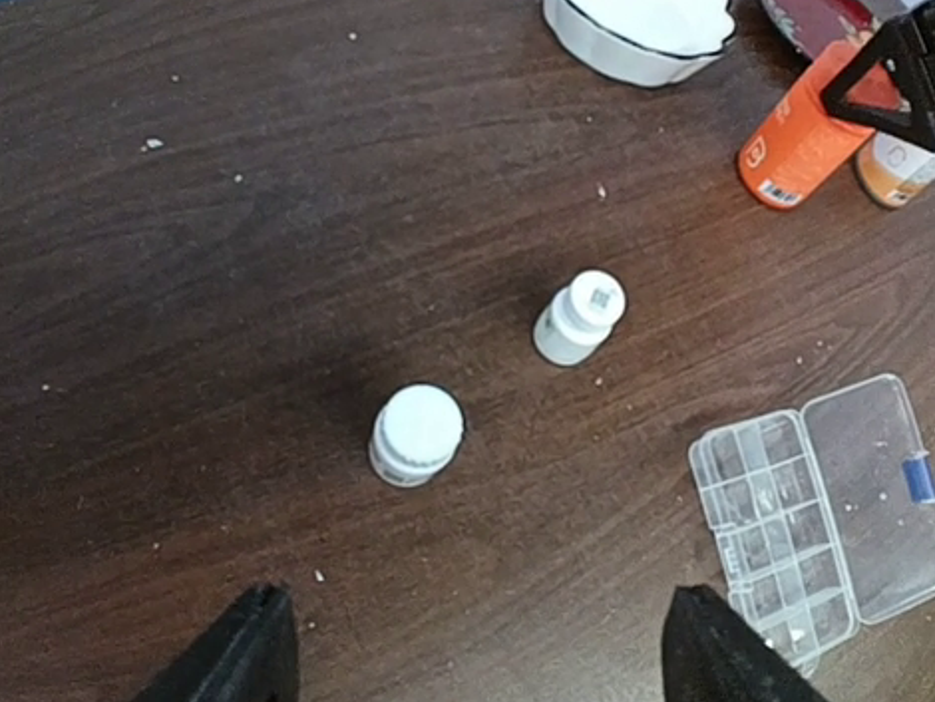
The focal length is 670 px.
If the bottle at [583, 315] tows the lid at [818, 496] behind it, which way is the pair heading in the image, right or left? left
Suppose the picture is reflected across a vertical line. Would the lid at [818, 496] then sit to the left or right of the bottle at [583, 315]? left
